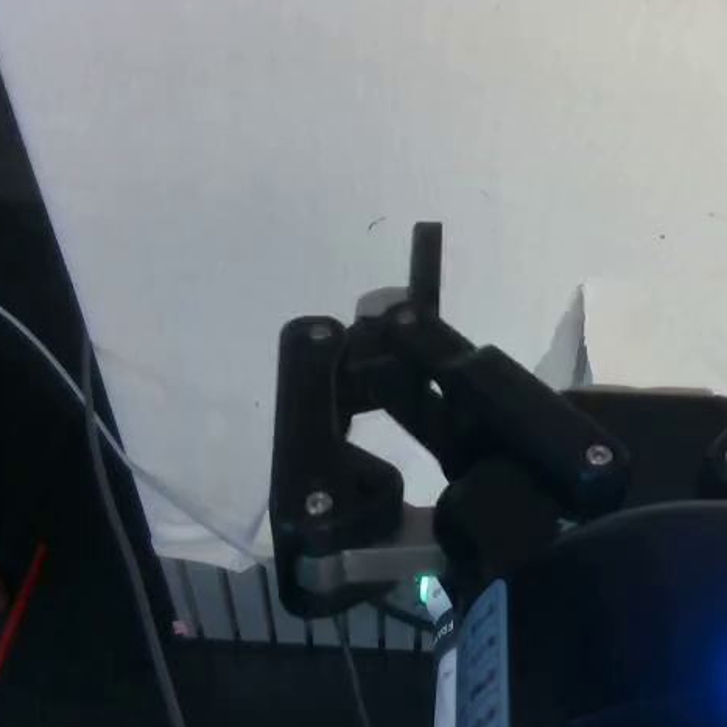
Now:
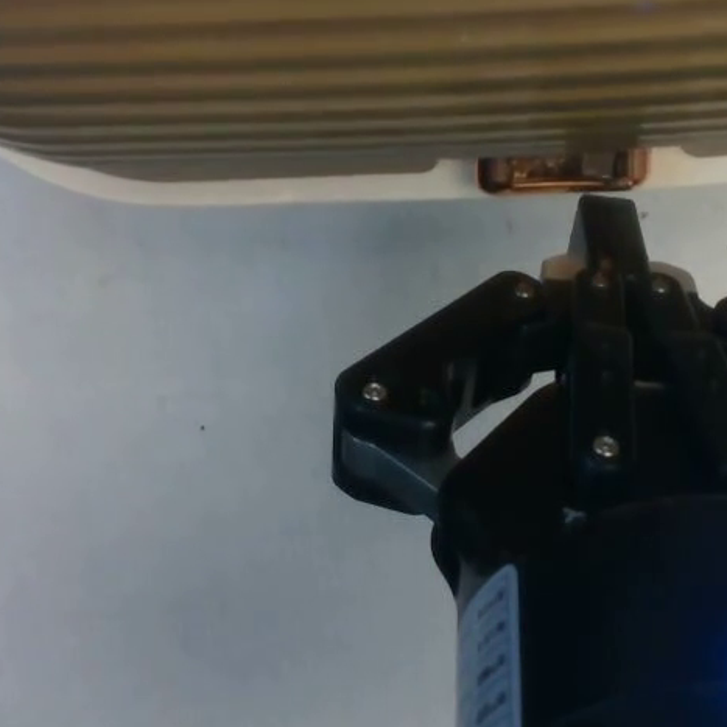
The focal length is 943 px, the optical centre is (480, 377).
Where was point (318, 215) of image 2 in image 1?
out of view
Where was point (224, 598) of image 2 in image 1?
[280, 59]
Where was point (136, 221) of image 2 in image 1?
out of view
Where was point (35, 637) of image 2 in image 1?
[110, 83]
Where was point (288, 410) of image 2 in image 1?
out of view
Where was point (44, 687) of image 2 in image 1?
[117, 132]
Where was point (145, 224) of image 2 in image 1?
out of view
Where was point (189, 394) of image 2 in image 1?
out of view
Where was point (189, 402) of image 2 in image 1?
out of view
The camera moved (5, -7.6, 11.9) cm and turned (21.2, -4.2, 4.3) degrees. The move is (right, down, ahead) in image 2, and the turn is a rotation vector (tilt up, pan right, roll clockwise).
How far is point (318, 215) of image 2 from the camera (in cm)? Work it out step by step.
In image 1: out of view, so can't triangulate
Depth ~ 40.1 cm
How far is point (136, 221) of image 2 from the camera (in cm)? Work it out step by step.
In image 1: out of view, so can't triangulate
Depth ~ 40.8 cm
